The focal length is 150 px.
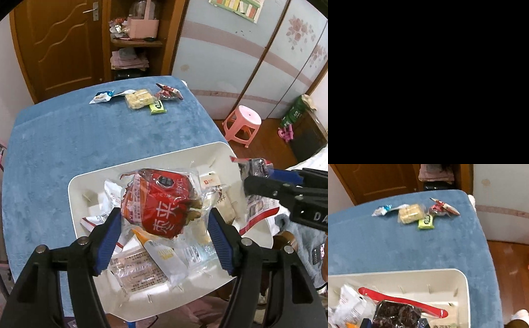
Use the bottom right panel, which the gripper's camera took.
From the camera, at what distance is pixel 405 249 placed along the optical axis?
0.389 meters

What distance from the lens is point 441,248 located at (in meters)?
0.379

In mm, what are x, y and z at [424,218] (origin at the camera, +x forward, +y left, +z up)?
(437, 9, 82)

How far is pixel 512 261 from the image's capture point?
1.109 m

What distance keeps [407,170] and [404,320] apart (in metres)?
1.575

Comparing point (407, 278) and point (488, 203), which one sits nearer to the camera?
point (407, 278)

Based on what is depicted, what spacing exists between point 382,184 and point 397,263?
4.747 feet

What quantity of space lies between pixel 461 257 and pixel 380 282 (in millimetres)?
202

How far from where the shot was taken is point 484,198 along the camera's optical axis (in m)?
0.932

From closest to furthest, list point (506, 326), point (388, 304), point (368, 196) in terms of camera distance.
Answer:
point (388, 304) < point (506, 326) < point (368, 196)

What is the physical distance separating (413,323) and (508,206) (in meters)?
1.102

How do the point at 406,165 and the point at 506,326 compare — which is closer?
the point at 506,326

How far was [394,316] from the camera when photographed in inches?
4.11

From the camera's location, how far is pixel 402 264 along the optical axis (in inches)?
14.11

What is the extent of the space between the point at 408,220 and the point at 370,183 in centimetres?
138.0

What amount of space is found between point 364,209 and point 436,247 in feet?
1.163

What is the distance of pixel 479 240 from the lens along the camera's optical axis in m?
0.389

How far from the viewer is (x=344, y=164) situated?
125.4 centimetres

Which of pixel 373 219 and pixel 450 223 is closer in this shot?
pixel 450 223

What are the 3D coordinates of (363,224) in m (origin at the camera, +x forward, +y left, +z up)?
(0.483, 0.224, 0.084)

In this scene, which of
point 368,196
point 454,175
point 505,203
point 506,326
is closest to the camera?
point 506,326

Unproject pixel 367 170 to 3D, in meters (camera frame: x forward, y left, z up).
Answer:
(1.362, 0.582, 0.864)

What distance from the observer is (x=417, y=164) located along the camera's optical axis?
132.3cm
